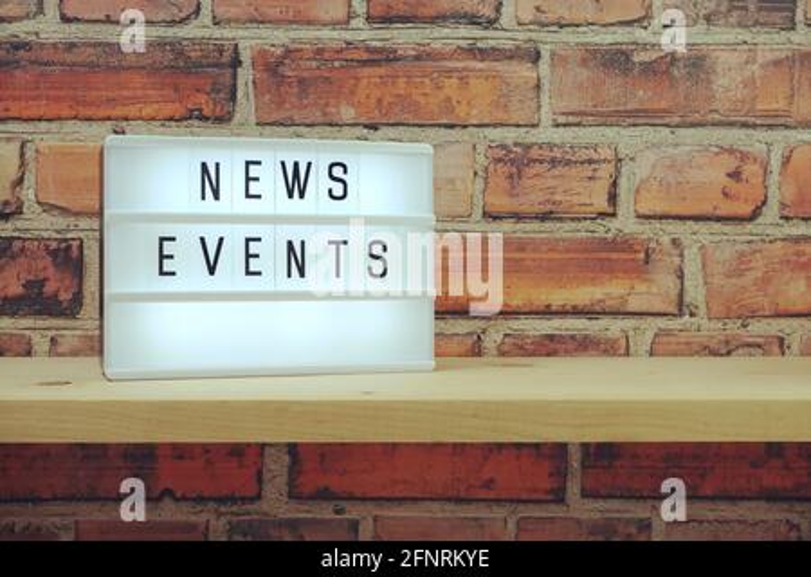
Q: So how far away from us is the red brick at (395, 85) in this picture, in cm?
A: About 139.7 centimeters.
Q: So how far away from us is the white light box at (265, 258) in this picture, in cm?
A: About 120.7 centimeters.
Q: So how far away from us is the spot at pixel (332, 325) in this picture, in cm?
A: About 121.8 centimeters.
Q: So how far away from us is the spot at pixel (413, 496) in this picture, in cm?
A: About 142.6 centimeters.
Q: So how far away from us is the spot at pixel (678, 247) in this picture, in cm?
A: About 141.0 centimeters.
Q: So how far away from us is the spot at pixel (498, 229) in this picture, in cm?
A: About 140.9 centimeters.
